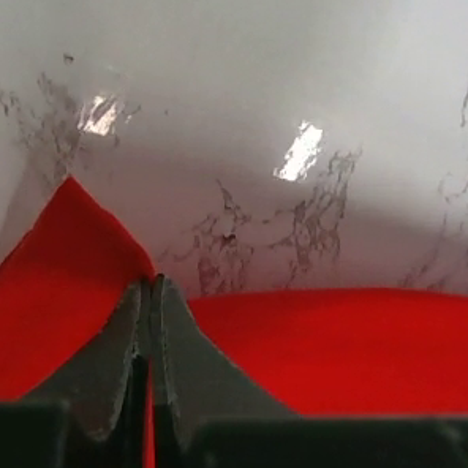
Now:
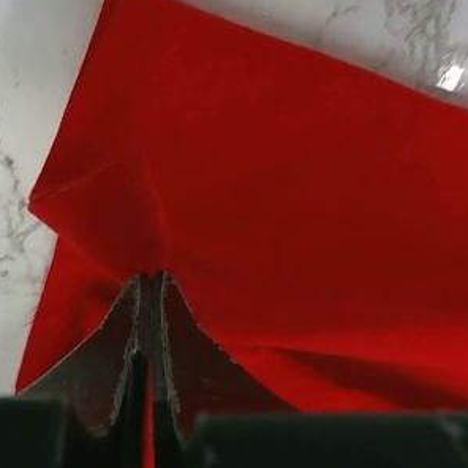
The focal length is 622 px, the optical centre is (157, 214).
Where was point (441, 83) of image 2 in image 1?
hidden
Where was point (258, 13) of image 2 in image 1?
hidden
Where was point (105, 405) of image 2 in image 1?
on the gripper
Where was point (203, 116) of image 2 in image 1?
hidden
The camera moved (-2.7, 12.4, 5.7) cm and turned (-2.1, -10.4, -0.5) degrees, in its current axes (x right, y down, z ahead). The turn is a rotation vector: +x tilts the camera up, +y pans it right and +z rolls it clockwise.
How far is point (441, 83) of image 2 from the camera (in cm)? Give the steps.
Match in image 1: hidden, so can't triangulate
Depth ~ 21.1 cm
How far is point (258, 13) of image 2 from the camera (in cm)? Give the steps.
Match in image 1: hidden, so can't triangulate
Depth ~ 19.1 cm
